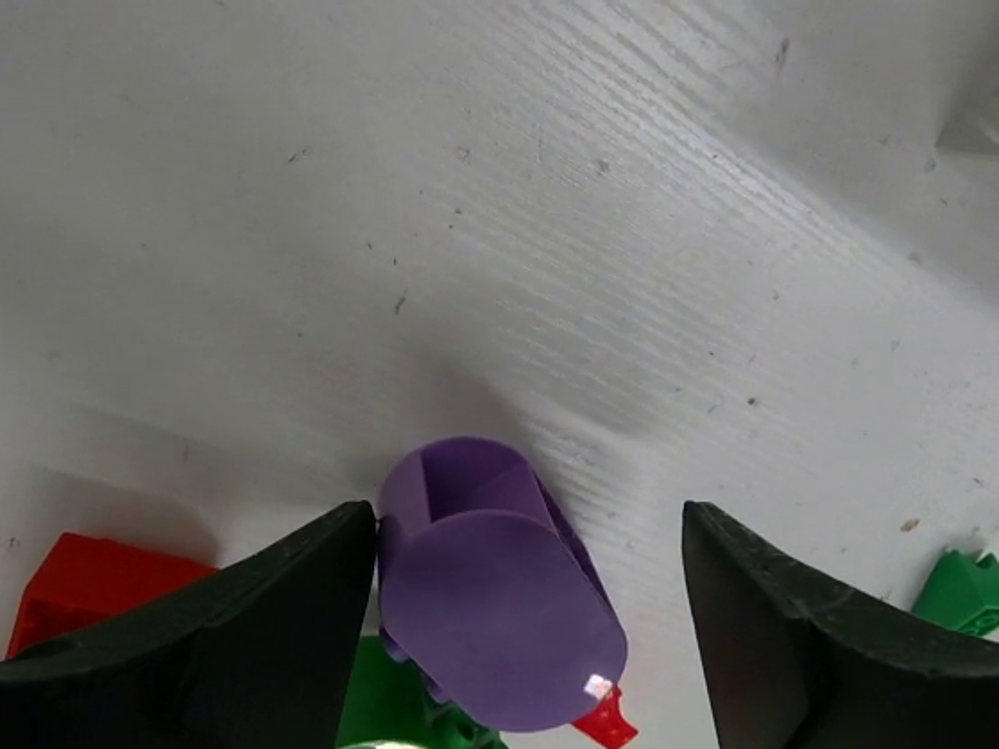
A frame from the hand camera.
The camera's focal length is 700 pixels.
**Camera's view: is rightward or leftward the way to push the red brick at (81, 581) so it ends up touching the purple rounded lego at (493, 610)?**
rightward

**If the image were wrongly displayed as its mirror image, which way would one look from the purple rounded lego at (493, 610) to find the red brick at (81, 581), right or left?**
right

